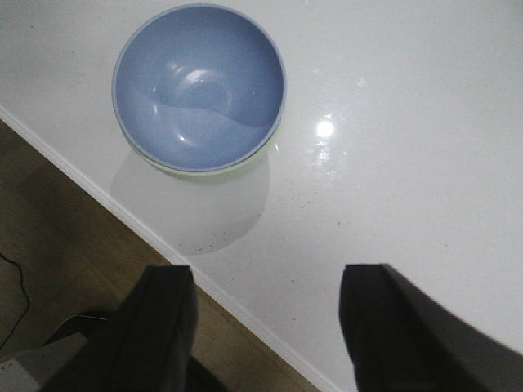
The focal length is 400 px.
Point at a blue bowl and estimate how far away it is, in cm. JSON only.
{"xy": [198, 79], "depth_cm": 37.5}
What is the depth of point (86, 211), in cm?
110.0
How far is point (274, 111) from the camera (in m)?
0.33
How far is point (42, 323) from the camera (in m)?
0.98
